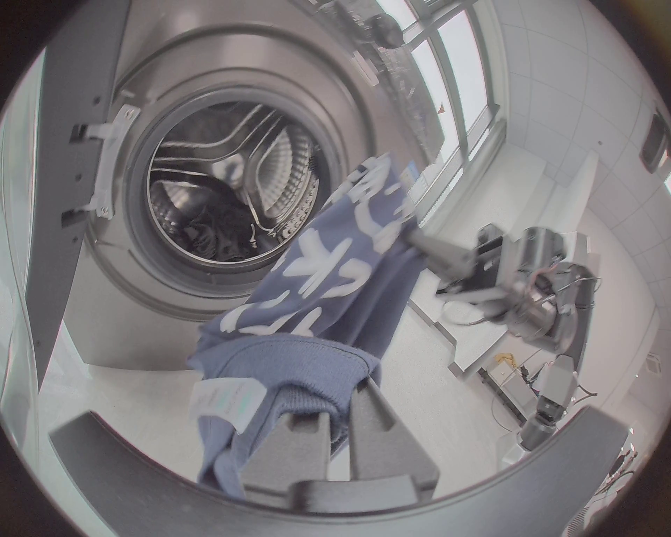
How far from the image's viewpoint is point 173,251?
0.24 metres

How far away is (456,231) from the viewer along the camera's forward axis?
6.530ft

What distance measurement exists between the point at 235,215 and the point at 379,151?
15.71 inches

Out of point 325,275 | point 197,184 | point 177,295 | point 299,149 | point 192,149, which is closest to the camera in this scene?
point 325,275

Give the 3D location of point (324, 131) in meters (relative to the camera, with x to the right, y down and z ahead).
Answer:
(-0.014, -0.188, 0.215)

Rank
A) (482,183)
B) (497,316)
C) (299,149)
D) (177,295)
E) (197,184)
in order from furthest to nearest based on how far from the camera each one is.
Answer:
1. (482,183)
2. (299,149)
3. (197,184)
4. (177,295)
5. (497,316)

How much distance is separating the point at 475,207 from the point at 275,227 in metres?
2.39

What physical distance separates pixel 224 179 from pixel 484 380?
9.214 ft

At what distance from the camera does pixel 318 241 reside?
0.366ft

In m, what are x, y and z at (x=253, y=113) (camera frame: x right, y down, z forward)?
(-0.205, -0.391, 0.349)

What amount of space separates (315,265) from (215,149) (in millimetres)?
461

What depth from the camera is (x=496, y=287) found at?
0.11 meters

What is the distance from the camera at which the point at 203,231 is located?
34.6 centimetres

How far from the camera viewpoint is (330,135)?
22.6cm

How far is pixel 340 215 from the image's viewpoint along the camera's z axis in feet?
0.36

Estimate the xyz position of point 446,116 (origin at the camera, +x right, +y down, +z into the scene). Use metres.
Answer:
(1.038, -1.411, 1.216)

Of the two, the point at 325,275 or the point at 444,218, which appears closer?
the point at 325,275

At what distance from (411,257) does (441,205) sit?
7.463 ft

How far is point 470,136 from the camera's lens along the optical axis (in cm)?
153.1

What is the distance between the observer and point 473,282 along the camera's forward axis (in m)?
0.14

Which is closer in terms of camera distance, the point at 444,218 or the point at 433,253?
the point at 433,253

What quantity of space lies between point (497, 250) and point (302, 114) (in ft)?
0.87

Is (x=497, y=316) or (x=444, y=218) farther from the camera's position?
(x=444, y=218)
